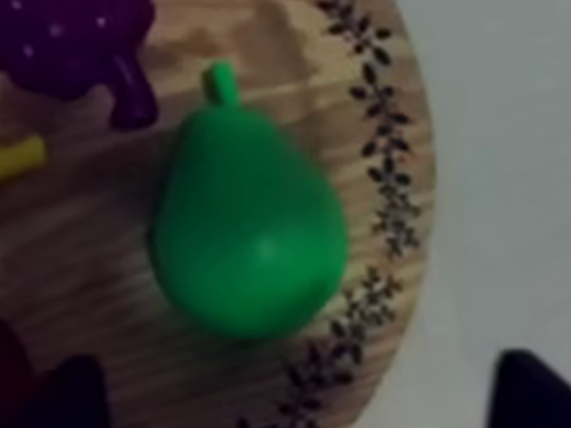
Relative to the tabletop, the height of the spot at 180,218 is 0.04 meters.
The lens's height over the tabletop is 0.27 meters.
